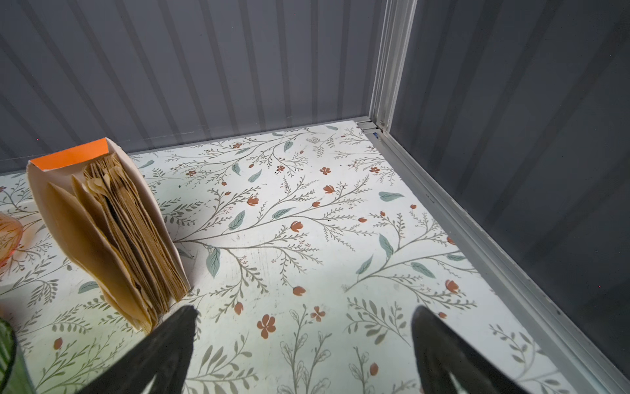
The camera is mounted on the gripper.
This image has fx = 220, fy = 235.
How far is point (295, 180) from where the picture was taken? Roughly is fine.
Its depth is about 33 cm.
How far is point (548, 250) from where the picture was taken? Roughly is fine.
Its depth is about 23 cm.
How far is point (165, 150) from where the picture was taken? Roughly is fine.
Its depth is about 41 cm.
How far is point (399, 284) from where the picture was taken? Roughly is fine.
Its depth is about 21 cm.
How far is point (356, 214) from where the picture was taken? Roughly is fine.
Its depth is about 28 cm.
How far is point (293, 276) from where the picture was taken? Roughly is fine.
Its depth is about 22 cm.
